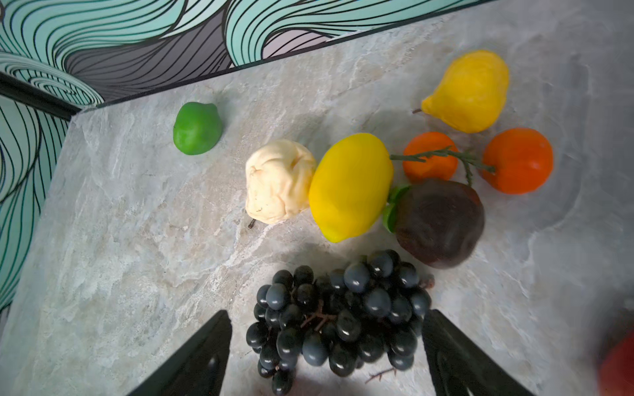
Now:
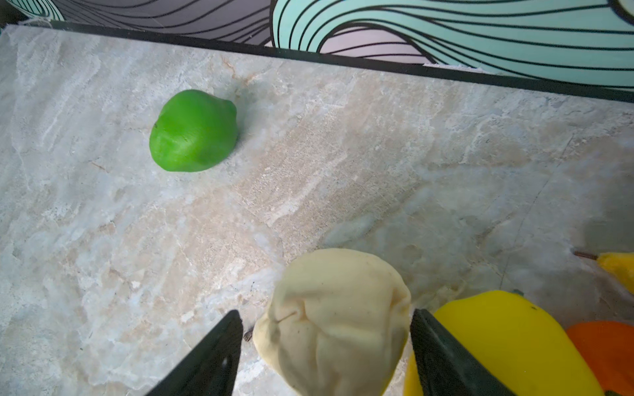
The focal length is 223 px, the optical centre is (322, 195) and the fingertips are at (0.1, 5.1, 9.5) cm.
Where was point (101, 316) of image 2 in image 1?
[171, 252]
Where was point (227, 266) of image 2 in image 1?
[232, 197]
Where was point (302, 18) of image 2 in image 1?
[244, 41]
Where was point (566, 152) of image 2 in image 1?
[404, 59]
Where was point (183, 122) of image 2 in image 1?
[188, 120]
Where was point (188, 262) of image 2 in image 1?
[211, 204]
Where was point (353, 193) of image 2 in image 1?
[292, 130]
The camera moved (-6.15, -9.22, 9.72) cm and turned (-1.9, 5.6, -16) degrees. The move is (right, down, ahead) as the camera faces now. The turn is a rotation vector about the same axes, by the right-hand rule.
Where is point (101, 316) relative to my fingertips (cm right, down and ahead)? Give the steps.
In image 1: (171, 252)
Lens distortion: small
With the camera's turn undone = (171, 252) rotated by (1.9, -5.6, 16) degrees = (128, 198)
Shift in y = 198 - 316 = -118 px
Pixels from centre = 198 - 195 = 3 px
Depth = (focal length * move down - pixels from centre * move ahead) / shift = (223 * (-9.22) - 3 * 9.72) / (-118) = (-2056.06 - 29.16) / (-118) = -2085.22 / (-118) = 17.7 cm
Right of the camera ~ -17.7 cm
Down from the camera ~ 9.0 cm
From the fingertips = (right, down, depth) - fingertips = (-17.7, 9.0, 17.7) - (0.1, 5.1, 9.5) = (-17.8, 3.9, 8.2) cm
Would closing now pinch that exact spot? no
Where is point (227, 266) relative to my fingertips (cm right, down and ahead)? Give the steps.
In image 1: (232, 197)
Lens distortion: small
With the camera's turn undone = (232, 197) rotated by (1.9, -5.6, 16) degrees = (210, 160)
Shift in y = 160 - 266 = -106 px
Pixels from centre = 160 - 195 = -35 px
Depth = (focal length * move down - pixels from centre * move ahead) / shift = (223 * (-9.22) - (-35) * 9.72) / (-106) = (-2056.06 - (-340.2)) / (-106) = -1715.86 / (-106) = 16.2 cm
Right of the camera ~ -7.0 cm
Down from the camera ~ 4.8 cm
From the fingertips = (right, down, depth) - fingertips = (-7.0, 4.8, 16.2) - (0.1, 5.1, 9.5) = (-7.1, -0.3, 6.7) cm
Would closing now pinch that exact spot? no
